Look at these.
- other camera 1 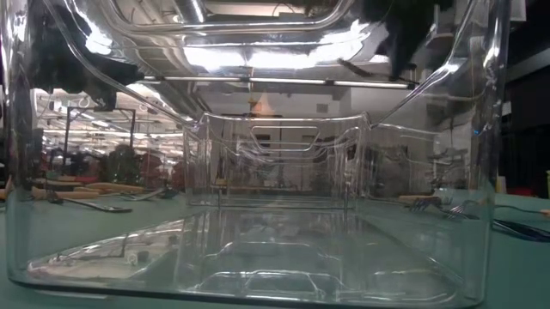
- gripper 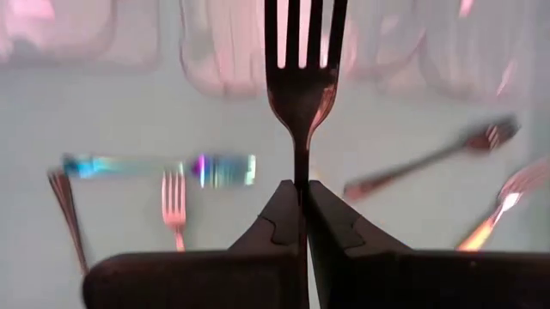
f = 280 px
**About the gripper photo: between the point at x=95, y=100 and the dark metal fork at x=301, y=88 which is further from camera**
the point at x=95, y=100

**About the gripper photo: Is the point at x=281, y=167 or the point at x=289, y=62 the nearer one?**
the point at x=289, y=62

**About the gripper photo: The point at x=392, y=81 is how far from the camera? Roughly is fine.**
about 30 centimetres

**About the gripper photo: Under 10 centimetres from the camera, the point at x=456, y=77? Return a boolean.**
false

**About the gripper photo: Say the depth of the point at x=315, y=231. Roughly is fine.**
about 9 centimetres

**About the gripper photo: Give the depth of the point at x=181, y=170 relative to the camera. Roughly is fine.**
about 30 centimetres

